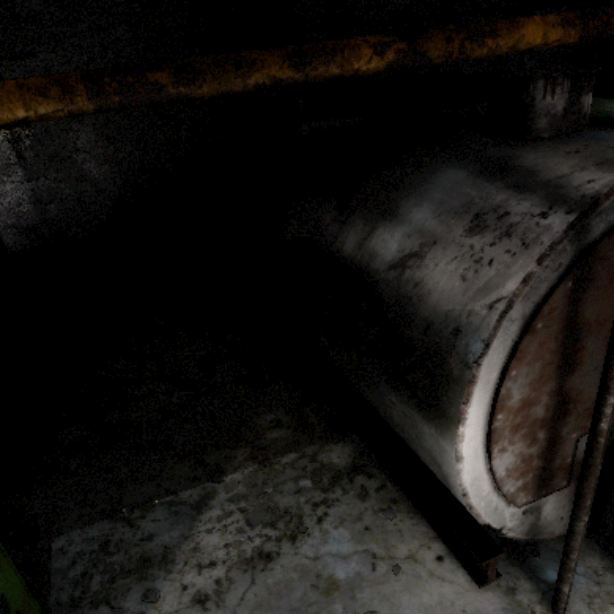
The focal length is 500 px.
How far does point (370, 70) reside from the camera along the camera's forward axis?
199 cm

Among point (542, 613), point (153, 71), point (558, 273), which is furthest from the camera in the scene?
point (542, 613)

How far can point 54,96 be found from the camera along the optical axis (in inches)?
63.7

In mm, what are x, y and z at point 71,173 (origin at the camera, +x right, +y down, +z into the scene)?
(-5704, -3170, 12521)

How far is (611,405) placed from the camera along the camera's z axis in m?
3.26

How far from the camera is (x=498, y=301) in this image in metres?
3.37

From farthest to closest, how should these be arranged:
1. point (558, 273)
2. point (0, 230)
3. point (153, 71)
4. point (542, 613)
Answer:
point (0, 230) > point (542, 613) > point (558, 273) > point (153, 71)

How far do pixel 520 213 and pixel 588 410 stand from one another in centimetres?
173

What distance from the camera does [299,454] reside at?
6.51 metres

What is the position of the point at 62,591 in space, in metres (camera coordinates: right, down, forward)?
(-2.55, 2.97, 5.03)

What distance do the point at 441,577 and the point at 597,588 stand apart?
4.57ft

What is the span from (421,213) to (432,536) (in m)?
3.33

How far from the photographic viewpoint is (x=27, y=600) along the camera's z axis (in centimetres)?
417

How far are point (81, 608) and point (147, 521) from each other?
1112 mm

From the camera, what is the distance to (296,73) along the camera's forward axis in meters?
1.87

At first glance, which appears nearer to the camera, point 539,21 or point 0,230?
point 539,21

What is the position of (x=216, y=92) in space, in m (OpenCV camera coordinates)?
(-0.31, -0.73, 1.81)

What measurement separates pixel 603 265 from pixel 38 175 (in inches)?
492

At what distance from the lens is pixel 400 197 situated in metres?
4.79

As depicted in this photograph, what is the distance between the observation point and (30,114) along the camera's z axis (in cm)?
162

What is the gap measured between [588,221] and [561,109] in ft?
4.63

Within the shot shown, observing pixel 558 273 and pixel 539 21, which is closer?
pixel 539 21

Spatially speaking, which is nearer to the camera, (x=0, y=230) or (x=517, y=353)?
(x=517, y=353)
